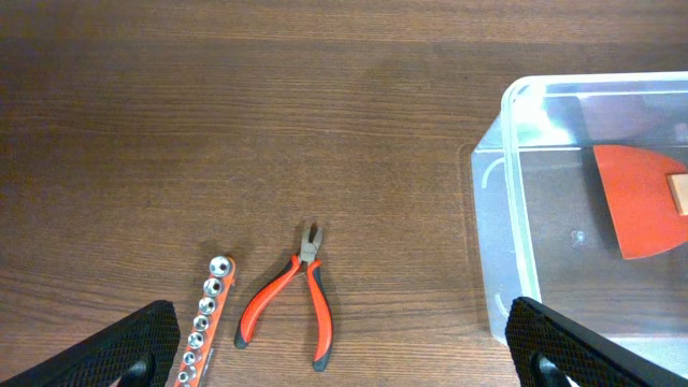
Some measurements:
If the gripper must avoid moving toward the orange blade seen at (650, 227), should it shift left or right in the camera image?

left

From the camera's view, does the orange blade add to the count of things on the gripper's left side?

no

